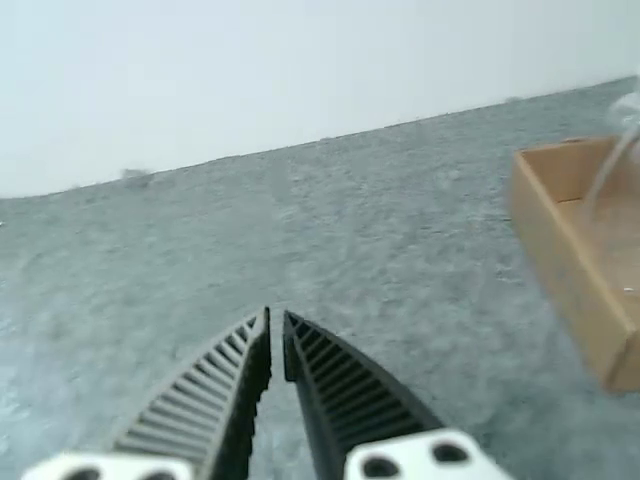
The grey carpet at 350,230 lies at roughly 0.37 m from the camera.
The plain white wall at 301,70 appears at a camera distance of 0.45 m.
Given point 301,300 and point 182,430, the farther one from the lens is point 301,300.
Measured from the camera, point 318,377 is 0.10 m away.
